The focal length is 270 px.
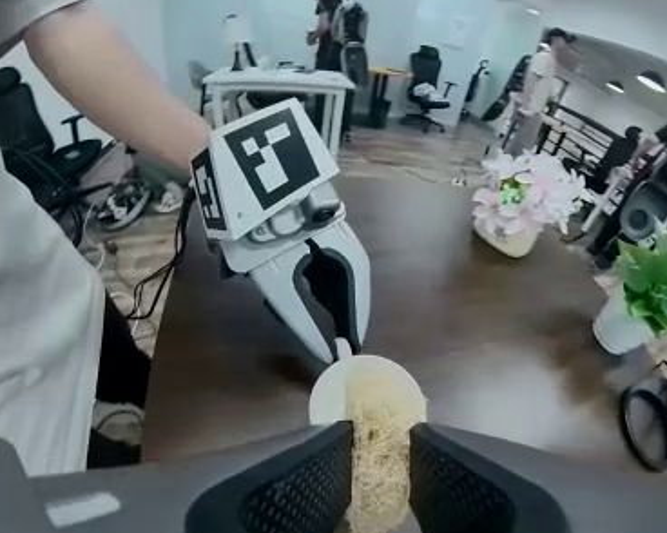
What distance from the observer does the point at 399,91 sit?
3.539 meters

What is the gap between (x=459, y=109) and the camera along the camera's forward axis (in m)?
3.788

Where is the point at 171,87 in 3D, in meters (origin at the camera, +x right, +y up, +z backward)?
(-2.043, 2.167, -2.938)

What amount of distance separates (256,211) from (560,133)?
435.1cm

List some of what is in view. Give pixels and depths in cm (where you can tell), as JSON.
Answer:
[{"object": "cup", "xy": [368, 388]}, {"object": "scrubber", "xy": [377, 475], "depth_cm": 8.9}]

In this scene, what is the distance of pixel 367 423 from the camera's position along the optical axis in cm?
10.3

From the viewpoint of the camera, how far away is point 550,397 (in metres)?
0.258

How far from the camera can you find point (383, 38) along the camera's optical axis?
3102 millimetres

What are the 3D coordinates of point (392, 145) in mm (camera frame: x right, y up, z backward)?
(641, 1407, -3015)

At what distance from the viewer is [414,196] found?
58.3 centimetres

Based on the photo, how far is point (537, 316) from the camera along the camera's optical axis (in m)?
0.356

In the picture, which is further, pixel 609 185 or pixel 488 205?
pixel 609 185

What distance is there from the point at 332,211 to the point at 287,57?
147.66 inches

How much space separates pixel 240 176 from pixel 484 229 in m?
0.473

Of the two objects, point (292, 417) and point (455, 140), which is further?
point (455, 140)

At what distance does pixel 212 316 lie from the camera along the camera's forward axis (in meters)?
0.329

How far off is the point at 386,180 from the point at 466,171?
2.669 meters

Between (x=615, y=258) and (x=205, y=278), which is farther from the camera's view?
(x=615, y=258)
